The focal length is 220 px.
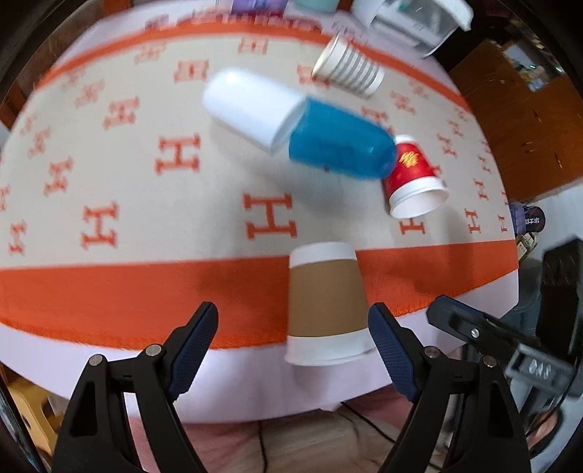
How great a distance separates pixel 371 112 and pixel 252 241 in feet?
0.83

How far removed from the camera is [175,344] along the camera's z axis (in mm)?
77

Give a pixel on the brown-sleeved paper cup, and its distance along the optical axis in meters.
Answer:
(326,304), 0.143 meters

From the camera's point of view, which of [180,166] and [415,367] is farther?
[180,166]

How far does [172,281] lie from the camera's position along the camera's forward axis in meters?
0.17

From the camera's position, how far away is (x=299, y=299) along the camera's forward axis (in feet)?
0.51

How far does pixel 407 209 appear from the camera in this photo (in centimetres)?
23.4

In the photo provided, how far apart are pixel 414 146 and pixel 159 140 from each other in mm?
274

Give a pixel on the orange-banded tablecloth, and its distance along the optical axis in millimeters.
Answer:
[109, 291], 152 millimeters

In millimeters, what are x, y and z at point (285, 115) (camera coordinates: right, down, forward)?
(-4, -110, 164)

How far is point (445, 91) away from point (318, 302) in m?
0.65

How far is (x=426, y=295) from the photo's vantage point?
0.768ft

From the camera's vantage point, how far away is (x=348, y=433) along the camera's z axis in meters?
0.20

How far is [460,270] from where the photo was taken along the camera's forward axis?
0.26 metres

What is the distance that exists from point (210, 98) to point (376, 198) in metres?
0.21

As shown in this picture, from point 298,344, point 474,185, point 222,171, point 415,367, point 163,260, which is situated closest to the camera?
point 415,367

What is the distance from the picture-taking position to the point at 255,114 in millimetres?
169

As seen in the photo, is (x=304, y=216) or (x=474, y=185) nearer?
(x=304, y=216)

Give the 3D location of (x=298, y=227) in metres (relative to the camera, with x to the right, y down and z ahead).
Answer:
(0.008, -0.018, 0.208)
